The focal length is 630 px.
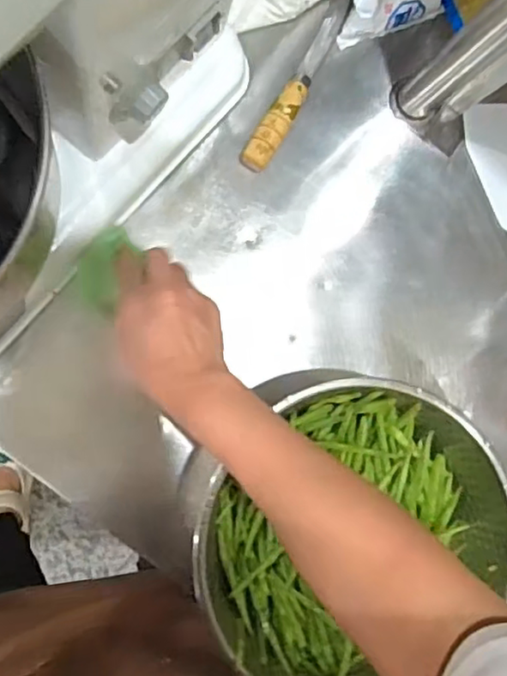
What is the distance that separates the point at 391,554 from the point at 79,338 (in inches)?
12.18

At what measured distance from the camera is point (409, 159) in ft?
1.95

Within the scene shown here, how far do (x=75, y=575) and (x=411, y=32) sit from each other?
46.00 inches

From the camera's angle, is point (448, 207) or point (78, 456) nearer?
point (78, 456)

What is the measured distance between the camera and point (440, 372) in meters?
0.60

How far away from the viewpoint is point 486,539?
0.54 metres

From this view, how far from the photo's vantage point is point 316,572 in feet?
1.20

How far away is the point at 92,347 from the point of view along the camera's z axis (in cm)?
53.0

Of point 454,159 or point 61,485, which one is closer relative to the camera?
point 61,485

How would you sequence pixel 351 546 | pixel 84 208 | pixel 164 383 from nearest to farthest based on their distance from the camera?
pixel 351 546, pixel 164 383, pixel 84 208

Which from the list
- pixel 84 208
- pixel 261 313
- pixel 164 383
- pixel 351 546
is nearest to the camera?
pixel 351 546

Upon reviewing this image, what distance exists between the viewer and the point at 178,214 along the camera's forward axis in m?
0.55

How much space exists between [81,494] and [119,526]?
42mm

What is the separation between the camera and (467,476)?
0.54 meters

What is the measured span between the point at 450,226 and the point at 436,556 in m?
0.36

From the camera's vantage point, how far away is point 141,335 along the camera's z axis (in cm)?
44.5

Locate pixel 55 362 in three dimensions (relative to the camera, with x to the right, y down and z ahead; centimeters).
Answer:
(-16.6, 2.0, 52.4)

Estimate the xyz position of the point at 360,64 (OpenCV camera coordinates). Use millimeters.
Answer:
(100, -256, 578)

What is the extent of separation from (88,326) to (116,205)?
0.342 ft

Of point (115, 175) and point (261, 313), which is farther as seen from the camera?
point (261, 313)

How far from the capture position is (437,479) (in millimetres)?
552

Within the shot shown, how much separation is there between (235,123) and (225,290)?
0.492ft

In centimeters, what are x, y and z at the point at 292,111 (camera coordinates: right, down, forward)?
(3.4, -20.1, 55.0)
